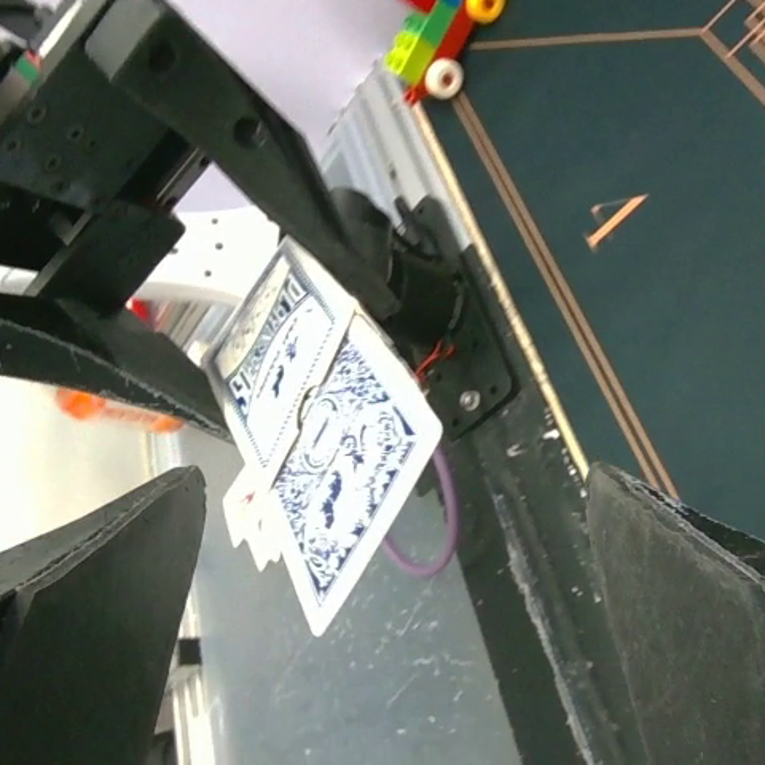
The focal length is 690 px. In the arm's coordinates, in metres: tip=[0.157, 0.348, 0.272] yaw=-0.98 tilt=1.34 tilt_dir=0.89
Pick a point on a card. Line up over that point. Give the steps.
Card: pixel (367, 439)
Going straight down, the gripper lands at: (406, 517)
Offset right in the picture ≈ -0.014 m
Offset up in the picture ≈ 0.022 m
Picture right, in the arm's axes = (cos(yaw), sin(yaw)) = (cos(-0.98), sin(-0.98)) = (0.557, -0.830)
Picture up, in the arm's axes = (-sin(yaw), cos(yaw)) = (0.830, 0.557)
Move = offset right × picture right + offset up × picture up = -0.014 × (0.557, -0.830) + 0.022 × (0.830, 0.557) = (0.010, 0.024) m
New position = tip + move = (0.157, 0.348) + (0.010, 0.024) = (0.167, 0.372) m
Length of the move = √(0.010² + 0.024²) = 0.026 m
Already lined up (within 0.02 m)? 0.026 ≥ 0.02, so no
